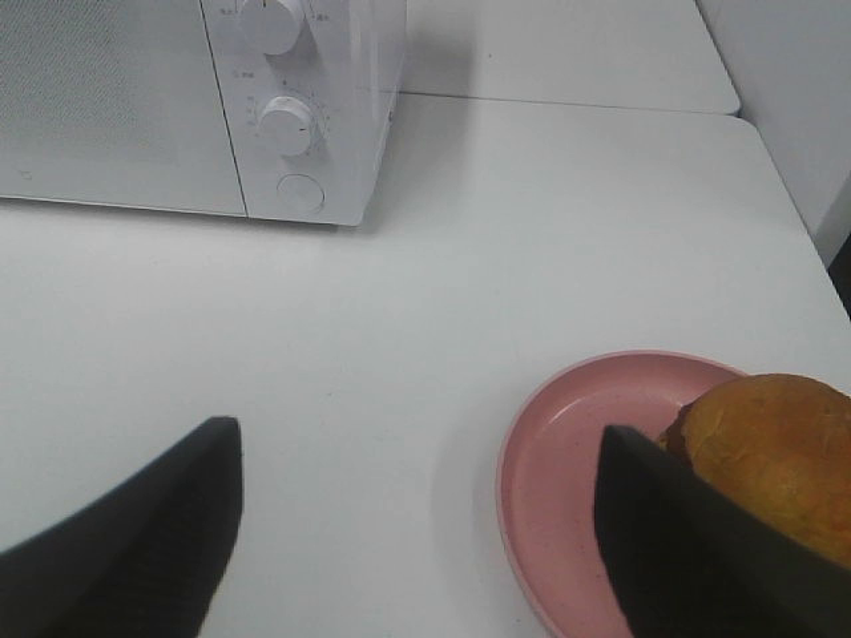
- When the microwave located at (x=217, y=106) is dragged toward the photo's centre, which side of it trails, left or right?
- Left
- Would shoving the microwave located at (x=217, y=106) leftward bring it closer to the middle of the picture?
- No
